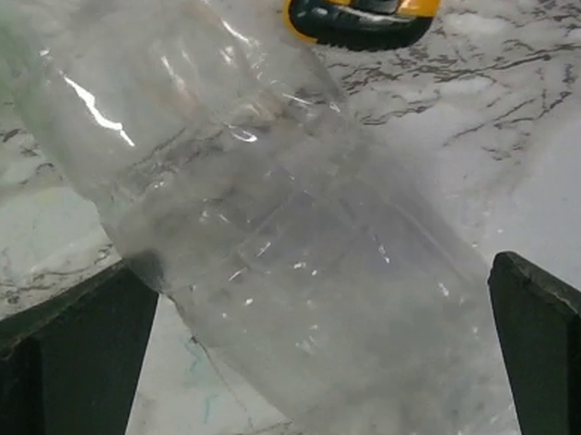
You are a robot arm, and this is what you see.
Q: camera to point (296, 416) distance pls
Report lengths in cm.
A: 20 centimeters
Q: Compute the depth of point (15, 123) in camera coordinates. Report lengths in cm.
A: 17 centimeters
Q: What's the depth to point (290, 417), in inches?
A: 8 inches
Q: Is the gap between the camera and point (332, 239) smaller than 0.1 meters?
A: No
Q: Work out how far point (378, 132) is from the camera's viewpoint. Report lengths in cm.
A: 17 centimeters
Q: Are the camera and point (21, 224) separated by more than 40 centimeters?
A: No
